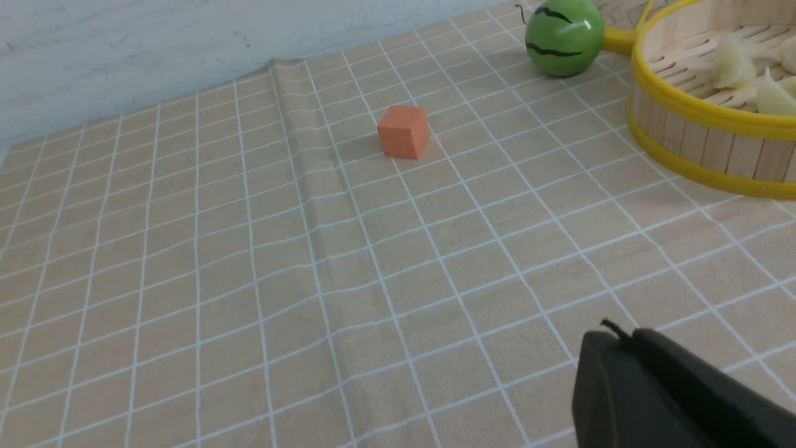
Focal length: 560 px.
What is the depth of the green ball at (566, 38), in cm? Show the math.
Actual size ≈ 7.3 cm
Edge pixels: (525, 38), (603, 38)
Size in the image = 603 − 525 = 78 px
Depth = focal length × actual size ÷ size in the image = 560 × 7.3 ÷ 78 = 52.4 cm
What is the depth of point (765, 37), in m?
0.503
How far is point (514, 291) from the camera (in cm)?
39.4
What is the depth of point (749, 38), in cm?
50.6
